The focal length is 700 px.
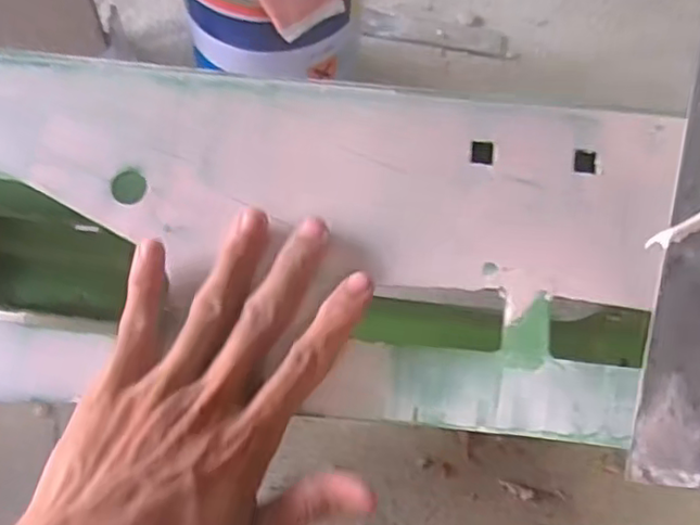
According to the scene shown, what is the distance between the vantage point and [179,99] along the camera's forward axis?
0.354m

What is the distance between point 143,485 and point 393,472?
352mm

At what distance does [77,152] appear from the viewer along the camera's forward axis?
13.47 inches

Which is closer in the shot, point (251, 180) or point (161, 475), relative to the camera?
point (161, 475)

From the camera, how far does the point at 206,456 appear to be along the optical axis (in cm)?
28.1

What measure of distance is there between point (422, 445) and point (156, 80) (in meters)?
0.383

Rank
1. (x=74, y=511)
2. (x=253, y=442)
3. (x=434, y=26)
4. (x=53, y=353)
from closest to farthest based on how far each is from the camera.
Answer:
(x=74, y=511), (x=253, y=442), (x=53, y=353), (x=434, y=26)

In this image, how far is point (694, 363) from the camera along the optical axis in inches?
5.03

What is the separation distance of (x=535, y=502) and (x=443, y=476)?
0.076 metres

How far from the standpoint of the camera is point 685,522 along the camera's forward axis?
23.02 inches

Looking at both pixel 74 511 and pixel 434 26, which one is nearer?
pixel 74 511

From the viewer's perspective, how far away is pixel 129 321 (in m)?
0.308

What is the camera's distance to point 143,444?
10.93 inches

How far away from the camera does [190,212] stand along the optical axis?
1.117 ft

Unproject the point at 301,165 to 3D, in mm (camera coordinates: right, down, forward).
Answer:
(-25, -48, 343)

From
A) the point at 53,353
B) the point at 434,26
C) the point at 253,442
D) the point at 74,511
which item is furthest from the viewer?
the point at 434,26

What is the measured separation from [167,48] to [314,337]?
23.44 inches

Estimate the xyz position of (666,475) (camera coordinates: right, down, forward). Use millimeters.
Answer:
(53, 36, 123)

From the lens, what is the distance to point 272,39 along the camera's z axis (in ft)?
1.747

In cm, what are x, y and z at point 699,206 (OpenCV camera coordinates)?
(6.4, -1.0, 13.6)

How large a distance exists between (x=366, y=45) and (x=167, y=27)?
23.6cm

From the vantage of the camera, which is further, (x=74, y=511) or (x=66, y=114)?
(x=66, y=114)

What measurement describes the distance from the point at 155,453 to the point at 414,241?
0.512 feet
